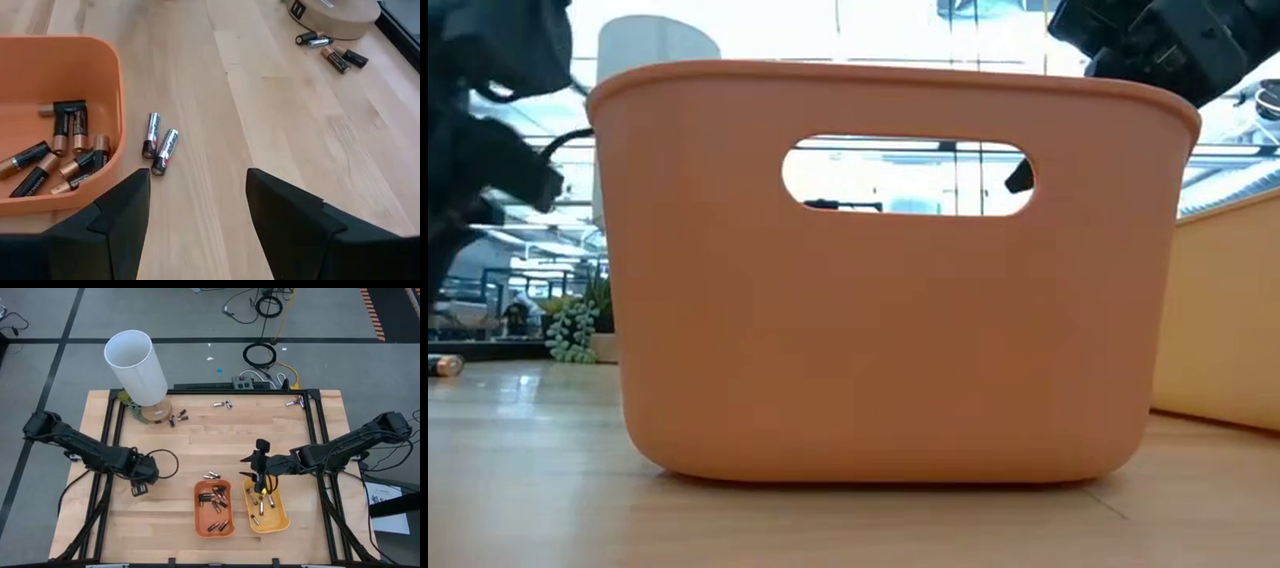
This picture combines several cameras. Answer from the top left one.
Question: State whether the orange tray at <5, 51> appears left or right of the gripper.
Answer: That's left.

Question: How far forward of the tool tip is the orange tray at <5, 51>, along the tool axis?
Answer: About 15.0 cm along the axis.

